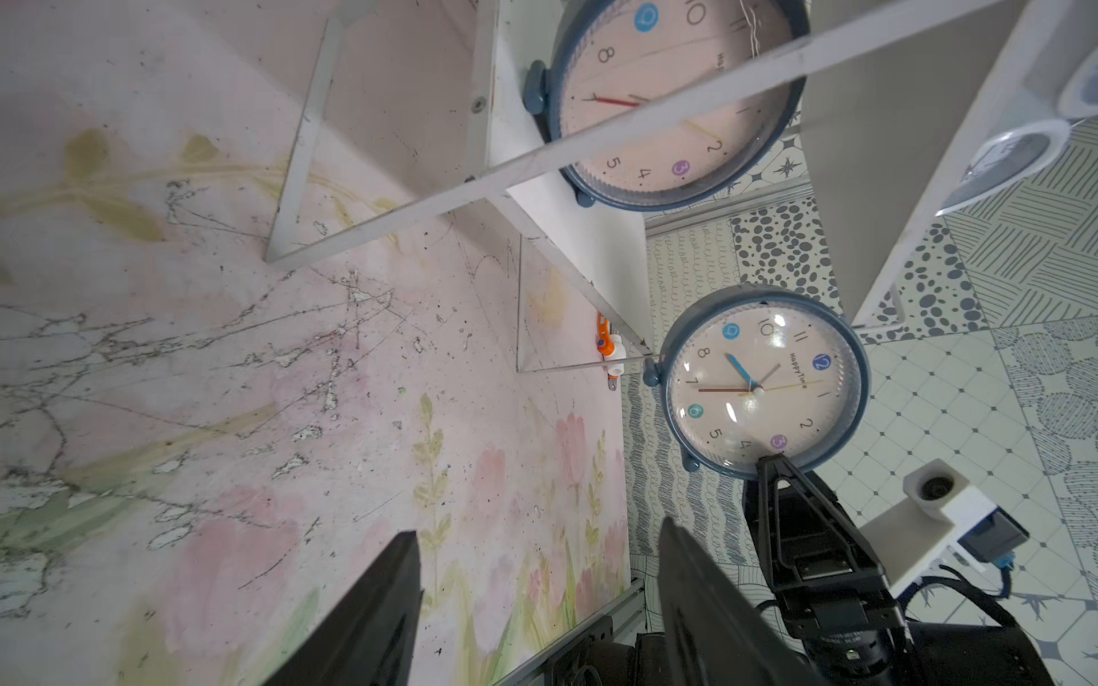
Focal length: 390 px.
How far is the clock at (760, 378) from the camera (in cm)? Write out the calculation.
Actual size ≈ 12.7 cm
Opposite edges: (720, 290), (802, 469)
Size in pixels = √((802 - 720)² + (469 - 290)²) = 197 px
Depth = focal length × actual size / size in pixels = 390 × 12.7 / 197 = 25.1 cm
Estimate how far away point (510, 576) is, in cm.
39.6
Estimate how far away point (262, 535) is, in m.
0.210
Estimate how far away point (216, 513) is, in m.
0.194
